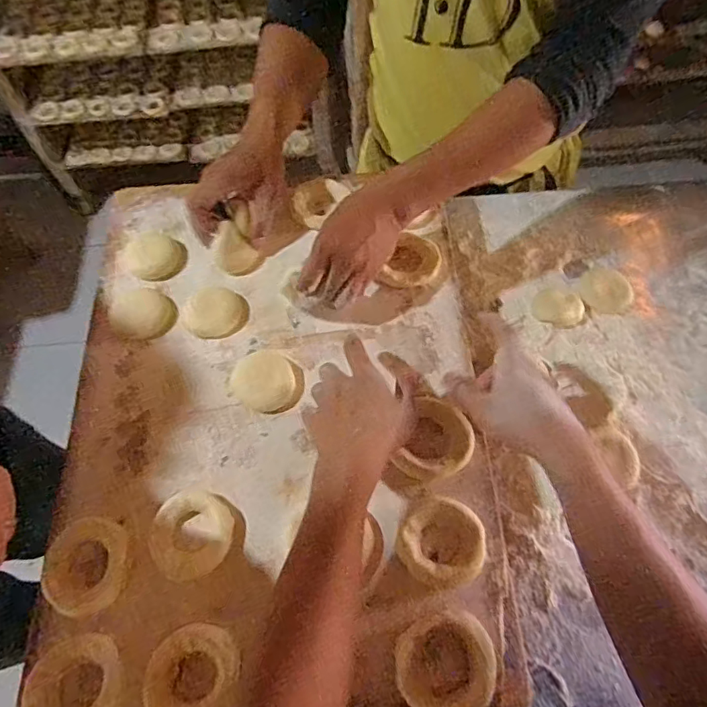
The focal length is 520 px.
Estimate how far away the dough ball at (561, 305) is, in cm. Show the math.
Edge pixels: (531, 308), (585, 308)
Actual size ≈ 6.7 cm
Size in pixels = 585 − 531 = 54 px
Distance = focal length × actual size ÷ size in pixels = 520 × 6.7 ÷ 54 = 64.5 cm
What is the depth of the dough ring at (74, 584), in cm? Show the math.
Edge pixels: (87, 517), (87, 616)
Actual size ≈ 8.9 cm
Size in pixels = 616 − 517 = 99 px
Distance = focal length × actual size ÷ size in pixels = 520 × 8.9 ÷ 99 = 46.7 cm
